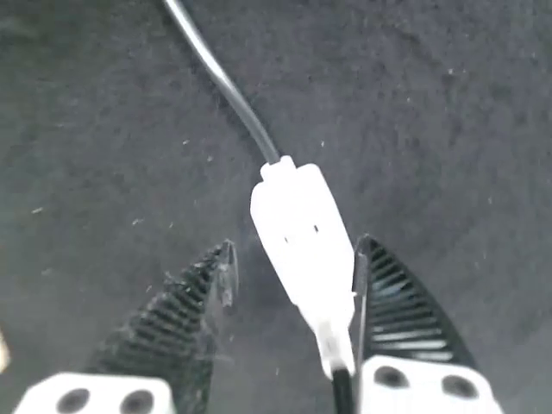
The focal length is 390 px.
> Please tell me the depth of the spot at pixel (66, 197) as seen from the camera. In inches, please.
5.9 in
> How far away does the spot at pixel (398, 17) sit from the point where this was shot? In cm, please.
13.2 cm
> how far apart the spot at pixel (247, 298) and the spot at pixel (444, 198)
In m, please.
0.096 m
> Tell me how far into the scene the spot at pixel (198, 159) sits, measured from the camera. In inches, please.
5.9 in
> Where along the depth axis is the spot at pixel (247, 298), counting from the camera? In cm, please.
17.9 cm
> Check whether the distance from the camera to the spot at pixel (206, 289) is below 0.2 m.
Yes
